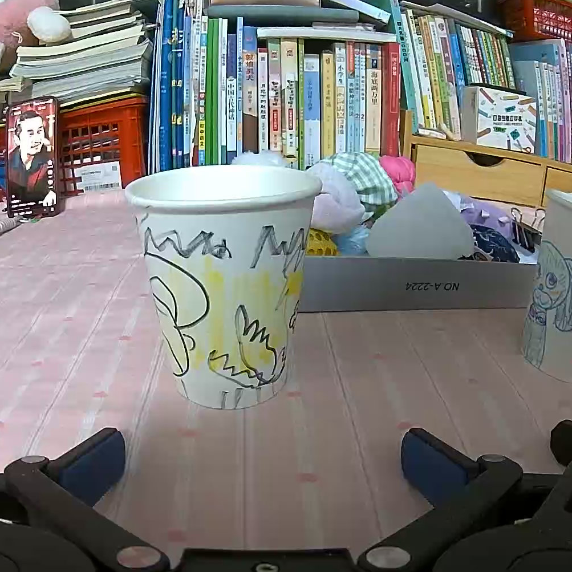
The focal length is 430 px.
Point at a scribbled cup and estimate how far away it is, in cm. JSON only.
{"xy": [222, 232], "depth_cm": 13.0}
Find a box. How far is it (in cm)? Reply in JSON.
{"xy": [501, 119], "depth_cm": 51.7}
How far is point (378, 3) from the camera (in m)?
0.487
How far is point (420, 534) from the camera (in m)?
0.064
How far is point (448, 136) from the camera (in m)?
0.551
